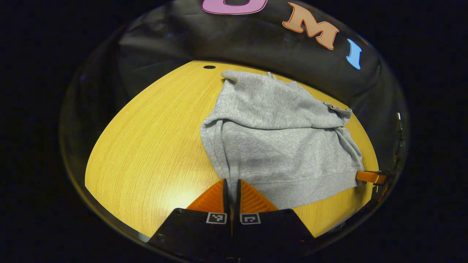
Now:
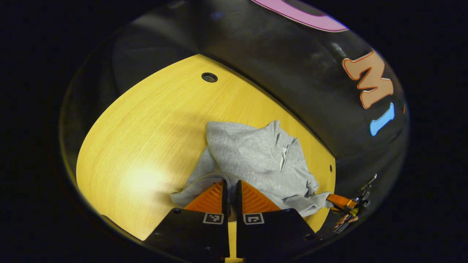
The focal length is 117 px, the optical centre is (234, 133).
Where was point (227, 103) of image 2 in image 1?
hidden
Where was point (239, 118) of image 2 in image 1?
hidden
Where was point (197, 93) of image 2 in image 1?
[207, 73]
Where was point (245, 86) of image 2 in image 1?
[237, 67]
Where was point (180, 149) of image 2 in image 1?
[208, 92]
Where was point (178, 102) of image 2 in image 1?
[196, 77]
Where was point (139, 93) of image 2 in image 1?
[166, 80]
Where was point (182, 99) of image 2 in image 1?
[199, 76]
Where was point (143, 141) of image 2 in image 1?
[179, 94]
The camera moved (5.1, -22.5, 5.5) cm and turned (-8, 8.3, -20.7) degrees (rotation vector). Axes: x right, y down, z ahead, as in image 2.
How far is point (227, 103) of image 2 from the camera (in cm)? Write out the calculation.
Same point in image 1: hidden, so can't triangulate
Estimated depth: about 32.0 cm
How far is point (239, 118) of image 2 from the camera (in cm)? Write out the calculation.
Same point in image 1: hidden, so can't triangulate
Estimated depth: about 31.4 cm
